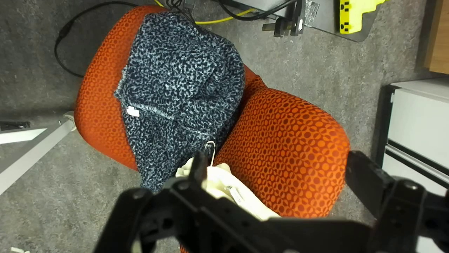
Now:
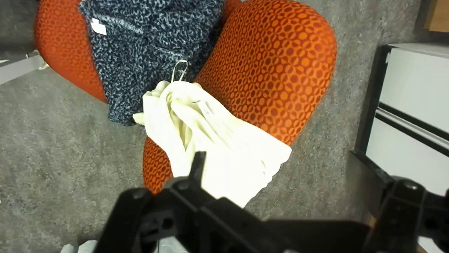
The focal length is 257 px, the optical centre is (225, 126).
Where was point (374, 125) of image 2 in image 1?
[385, 161]
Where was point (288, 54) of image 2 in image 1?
[309, 159]
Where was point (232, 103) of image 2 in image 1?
[260, 190]
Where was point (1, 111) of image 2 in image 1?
[33, 169]
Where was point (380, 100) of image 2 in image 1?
[389, 137]
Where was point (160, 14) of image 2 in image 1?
[189, 102]
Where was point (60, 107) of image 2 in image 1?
[86, 162]
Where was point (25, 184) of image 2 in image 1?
[53, 235]
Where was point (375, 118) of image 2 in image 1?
[386, 154]
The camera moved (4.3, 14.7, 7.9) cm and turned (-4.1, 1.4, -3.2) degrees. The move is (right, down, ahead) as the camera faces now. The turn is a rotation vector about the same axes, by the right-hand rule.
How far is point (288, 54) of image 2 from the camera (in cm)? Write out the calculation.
In image 1: (309, 159)
Lens distortion: small
Without the rotation = (309, 159) rotated by (4.1, -1.4, 3.2) degrees = (300, 145)
Shift in y = 145 − 54 = 91 px
Pixels from centre = 145 − 126 = 19 px
Depth = (focal length × move down − pixels from centre × move ahead) ÷ shift = (257 × 14.7 − 19 × 7.9) ÷ 91 = (3777.9 − 150.1) ÷ 91 = 3627.8 ÷ 91 = 39.9 cm
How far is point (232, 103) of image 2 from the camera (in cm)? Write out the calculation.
In image 1: (260, 190)
Lens distortion: small
Without the rotation = (260, 190) rotated by (4.1, -1.4, 3.2) degrees = (250, 172)
Shift in y = 172 − 103 = 69 px
Pixels from centre = 172 − 126 = 46 px
Depth = (focal length × move down − pixels from centre × move ahead) ÷ shift = (257 × 14.7 − 46 × 7.9) ÷ 69 = (3777.9 − 363.4) ÷ 69 = 3414.5 ÷ 69 = 49.5 cm
